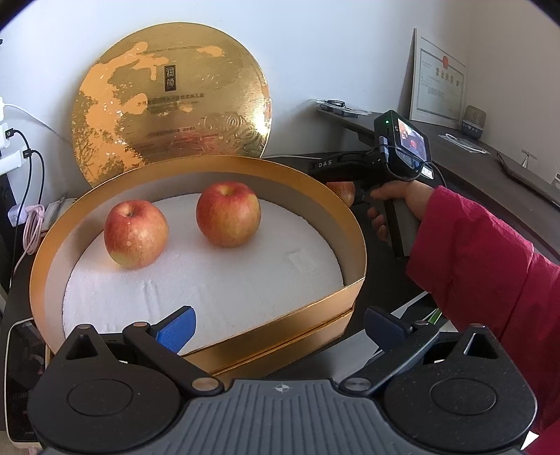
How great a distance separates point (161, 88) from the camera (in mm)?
344

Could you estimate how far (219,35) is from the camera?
0.350 metres

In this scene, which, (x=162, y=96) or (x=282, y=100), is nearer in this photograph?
(x=162, y=96)

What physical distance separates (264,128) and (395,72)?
524mm

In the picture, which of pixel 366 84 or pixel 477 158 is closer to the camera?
pixel 477 158

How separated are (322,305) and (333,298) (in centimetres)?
1.1

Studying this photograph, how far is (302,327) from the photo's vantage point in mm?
200

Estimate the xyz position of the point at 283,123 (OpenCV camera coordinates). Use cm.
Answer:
(-0.1, -29.7, 58.9)

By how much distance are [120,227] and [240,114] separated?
0.300 meters

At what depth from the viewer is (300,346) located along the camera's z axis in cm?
21.8

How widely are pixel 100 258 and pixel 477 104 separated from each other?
1324 mm

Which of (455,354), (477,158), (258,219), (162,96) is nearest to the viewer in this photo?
(455,354)

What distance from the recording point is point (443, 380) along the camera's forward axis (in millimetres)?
54

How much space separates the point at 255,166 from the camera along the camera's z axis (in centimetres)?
39.8

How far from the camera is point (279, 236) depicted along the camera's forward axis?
357 mm

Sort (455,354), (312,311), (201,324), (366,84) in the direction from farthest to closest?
(366,84)
(201,324)
(312,311)
(455,354)

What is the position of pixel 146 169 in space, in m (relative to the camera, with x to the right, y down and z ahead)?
(-0.217, -0.119, 0.357)

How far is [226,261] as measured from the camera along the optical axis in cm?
31.1

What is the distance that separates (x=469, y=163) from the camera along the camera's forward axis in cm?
40.9

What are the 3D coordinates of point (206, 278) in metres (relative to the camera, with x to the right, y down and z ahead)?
(-0.088, 0.039, 0.287)

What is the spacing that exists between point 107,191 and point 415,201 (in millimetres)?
415

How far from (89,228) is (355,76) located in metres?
0.704

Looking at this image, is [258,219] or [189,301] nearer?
[189,301]
